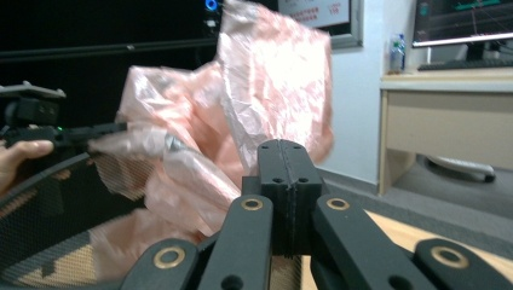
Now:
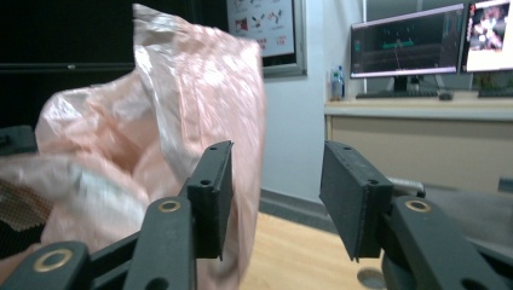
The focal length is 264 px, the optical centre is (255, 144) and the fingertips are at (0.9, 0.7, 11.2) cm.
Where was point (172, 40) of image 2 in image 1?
[253, 29]
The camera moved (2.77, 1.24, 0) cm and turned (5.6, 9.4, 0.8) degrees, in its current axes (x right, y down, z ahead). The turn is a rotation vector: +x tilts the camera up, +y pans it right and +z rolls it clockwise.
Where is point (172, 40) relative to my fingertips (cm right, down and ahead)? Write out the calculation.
In image 1: (253, 29)
Lens distortion: small
Without the rotation = (253, 29) rotated by (-5.6, -9.4, -0.8) degrees = (209, 57)
Parallax in x = 209 - 172 = 37 px
Pixels from centre = 209 - 255 = -46 px
Depth = (focal length * move right - pixels from centre * move ahead) / parallax = (264 * 2.77 - (-46) * 0) / 37 = (731.28 - 0) / 37 = 731.28 / 37 = 19.8 cm
Right of the camera = (x - centre x) * depth / focal length = (172 - 255) * 19.8 / 264 = -6.2 cm
Down from the camera = (y - centre y) * depth / focal length = (40 - 144) * 19.8 / 264 = -7.8 cm
Offset = (right, down, depth) - fingertips = (-6.2, -7.8, 19.8) - (0.9, 0.7, 11.2) = (-7.1, -8.5, 8.6) cm
Would the fingertips close on that exact spot? no
